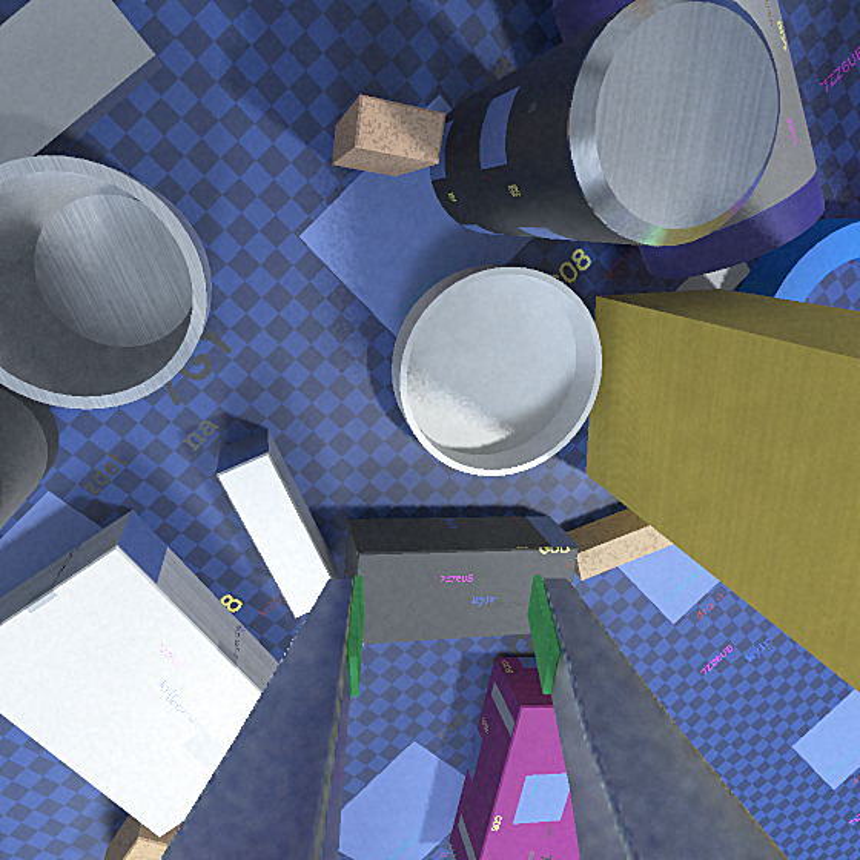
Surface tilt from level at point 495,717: 90°
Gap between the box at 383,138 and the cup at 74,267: 55 millimetres
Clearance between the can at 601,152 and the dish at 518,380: 13 millimetres
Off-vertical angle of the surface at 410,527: 0°
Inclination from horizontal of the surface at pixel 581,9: 77°
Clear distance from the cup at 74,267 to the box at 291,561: 44 millimetres
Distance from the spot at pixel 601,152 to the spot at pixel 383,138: 75 millimetres
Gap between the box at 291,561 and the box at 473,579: 5 millimetres
